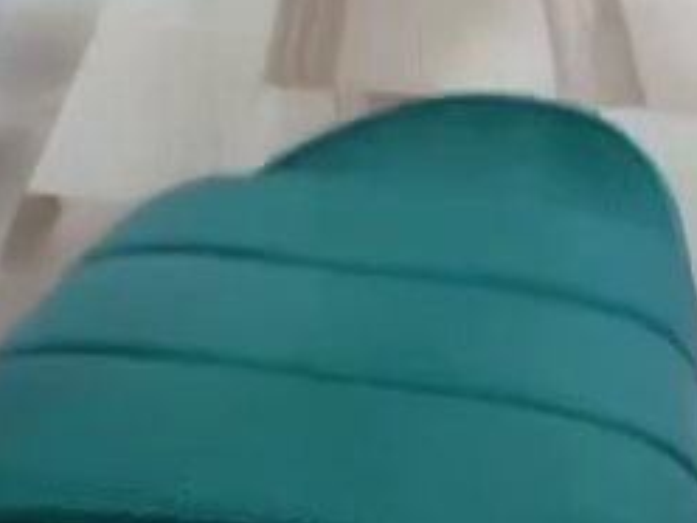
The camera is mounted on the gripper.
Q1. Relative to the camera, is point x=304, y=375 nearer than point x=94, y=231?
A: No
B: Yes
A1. B: Yes

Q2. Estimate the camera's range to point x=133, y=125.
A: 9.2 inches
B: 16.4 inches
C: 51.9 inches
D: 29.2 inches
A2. A: 9.2 inches

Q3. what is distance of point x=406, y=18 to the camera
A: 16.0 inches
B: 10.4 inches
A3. B: 10.4 inches

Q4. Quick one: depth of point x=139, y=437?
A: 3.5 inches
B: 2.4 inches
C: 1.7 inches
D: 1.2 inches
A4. A: 3.5 inches

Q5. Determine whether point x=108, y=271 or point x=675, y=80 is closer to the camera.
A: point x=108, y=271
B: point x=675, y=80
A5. A: point x=108, y=271

